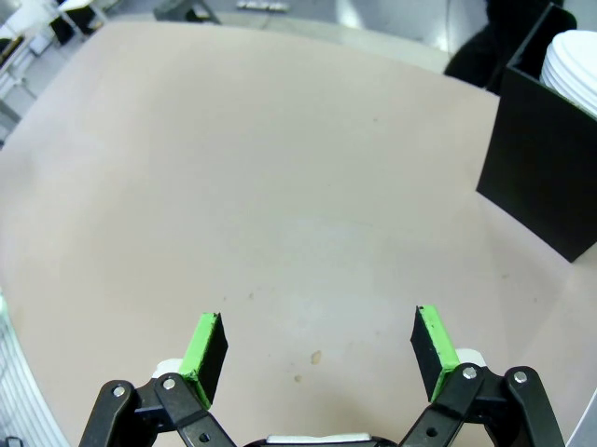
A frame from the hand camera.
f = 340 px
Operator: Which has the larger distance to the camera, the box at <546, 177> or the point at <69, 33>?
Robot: the point at <69, 33>
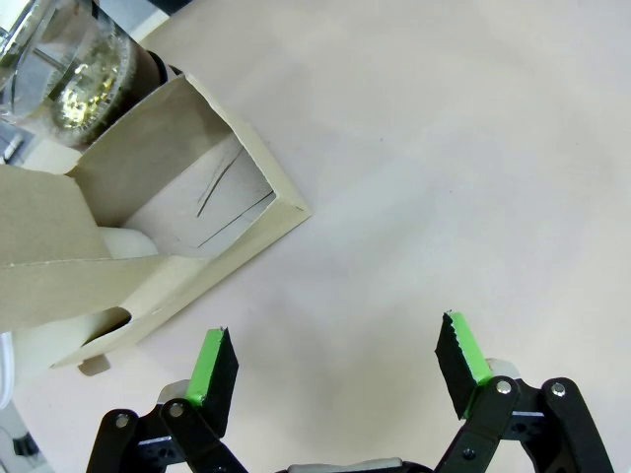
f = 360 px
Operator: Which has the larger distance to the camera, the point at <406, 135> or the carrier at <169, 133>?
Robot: the point at <406, 135>
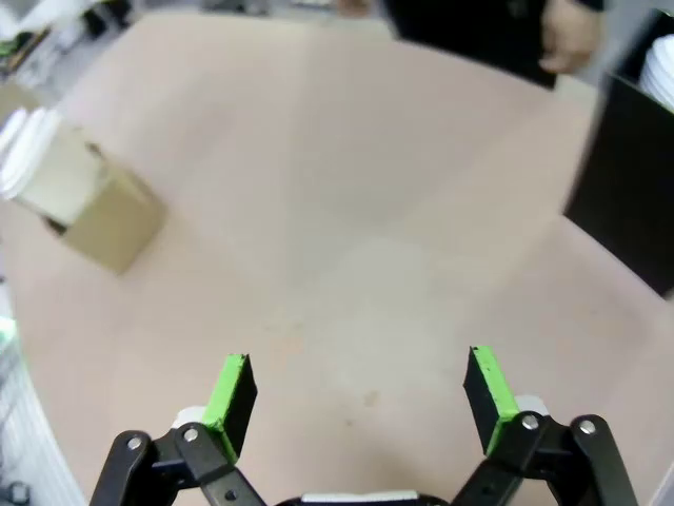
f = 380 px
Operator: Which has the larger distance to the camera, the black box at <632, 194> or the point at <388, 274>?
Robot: the point at <388, 274>
